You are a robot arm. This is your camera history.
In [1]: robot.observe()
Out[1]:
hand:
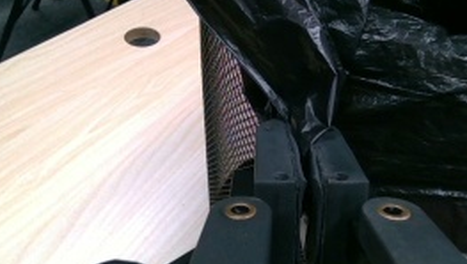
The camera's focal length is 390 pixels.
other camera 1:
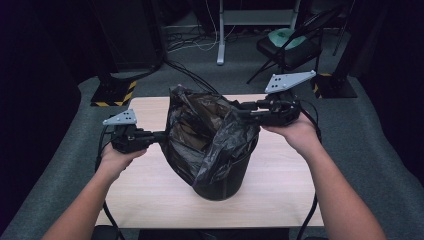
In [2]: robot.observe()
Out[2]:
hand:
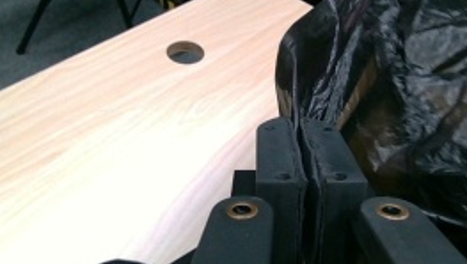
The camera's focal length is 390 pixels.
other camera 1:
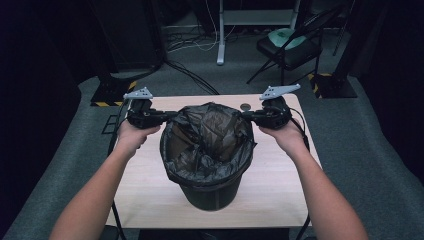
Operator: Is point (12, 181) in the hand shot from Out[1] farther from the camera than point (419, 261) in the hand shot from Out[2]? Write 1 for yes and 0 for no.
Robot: 1
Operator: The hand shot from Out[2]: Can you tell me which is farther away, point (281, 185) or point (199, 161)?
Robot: Point (199, 161)
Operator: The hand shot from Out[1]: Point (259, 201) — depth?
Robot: Around 76mm
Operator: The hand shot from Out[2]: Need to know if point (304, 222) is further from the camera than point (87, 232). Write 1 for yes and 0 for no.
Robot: 0
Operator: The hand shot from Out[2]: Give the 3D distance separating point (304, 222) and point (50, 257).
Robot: Around 306mm
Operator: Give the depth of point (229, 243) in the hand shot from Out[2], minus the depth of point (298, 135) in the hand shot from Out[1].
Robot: -40mm
